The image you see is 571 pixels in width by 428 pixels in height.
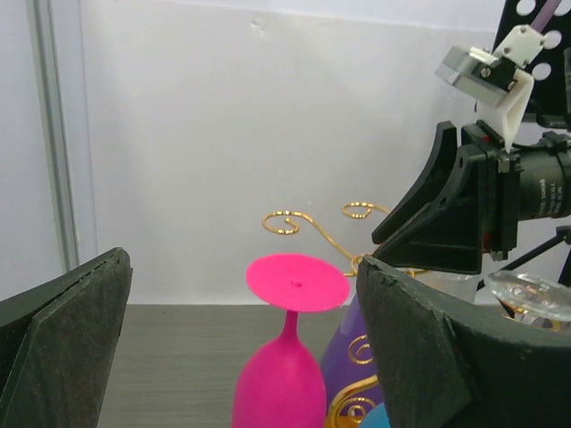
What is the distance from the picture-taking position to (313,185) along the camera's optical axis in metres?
0.801

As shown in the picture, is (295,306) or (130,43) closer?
(295,306)

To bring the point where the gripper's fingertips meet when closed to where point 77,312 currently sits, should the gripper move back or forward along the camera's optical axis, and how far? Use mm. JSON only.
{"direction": "back", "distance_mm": 52}

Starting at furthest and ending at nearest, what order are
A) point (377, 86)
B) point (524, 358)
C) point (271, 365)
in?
point (377, 86), point (271, 365), point (524, 358)

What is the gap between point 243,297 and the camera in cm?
86.1

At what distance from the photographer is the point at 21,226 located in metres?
0.579

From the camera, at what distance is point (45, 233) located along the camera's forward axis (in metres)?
0.664

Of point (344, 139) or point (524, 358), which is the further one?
point (344, 139)

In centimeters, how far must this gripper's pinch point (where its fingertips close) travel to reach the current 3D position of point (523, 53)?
22.8

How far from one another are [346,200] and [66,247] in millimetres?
580

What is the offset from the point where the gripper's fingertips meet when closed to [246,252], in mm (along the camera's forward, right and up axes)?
(678, -69, -65)

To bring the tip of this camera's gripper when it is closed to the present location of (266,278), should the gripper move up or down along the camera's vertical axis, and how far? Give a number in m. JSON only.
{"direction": "down", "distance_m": 0.028}

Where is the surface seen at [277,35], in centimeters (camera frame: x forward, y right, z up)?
(69.3, -1.7, 32.2)

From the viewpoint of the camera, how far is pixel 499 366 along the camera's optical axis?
69mm

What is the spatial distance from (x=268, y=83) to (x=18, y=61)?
0.414m

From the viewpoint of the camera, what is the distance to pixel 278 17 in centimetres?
68.4

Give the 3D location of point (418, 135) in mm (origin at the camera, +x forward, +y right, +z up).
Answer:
(803, 267, 159)

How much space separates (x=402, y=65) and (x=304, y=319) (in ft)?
1.771

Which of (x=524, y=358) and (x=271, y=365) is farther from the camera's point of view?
(x=271, y=365)

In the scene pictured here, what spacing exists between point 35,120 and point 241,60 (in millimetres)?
373

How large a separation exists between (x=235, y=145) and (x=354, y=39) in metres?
0.293

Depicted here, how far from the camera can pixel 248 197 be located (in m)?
0.787

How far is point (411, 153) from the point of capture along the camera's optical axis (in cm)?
81.4

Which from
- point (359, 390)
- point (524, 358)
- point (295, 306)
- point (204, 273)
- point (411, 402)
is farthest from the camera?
point (204, 273)

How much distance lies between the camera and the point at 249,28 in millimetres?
680

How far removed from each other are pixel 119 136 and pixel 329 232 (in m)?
0.470

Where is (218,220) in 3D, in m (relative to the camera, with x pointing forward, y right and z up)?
(0.792, -0.141, -0.014)
